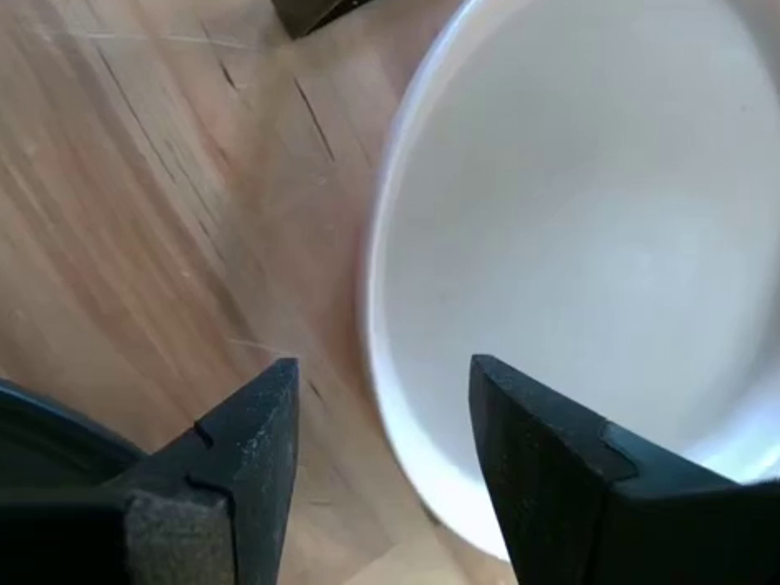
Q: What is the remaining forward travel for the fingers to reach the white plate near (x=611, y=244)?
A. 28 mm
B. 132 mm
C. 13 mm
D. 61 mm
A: D
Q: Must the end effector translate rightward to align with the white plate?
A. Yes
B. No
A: A
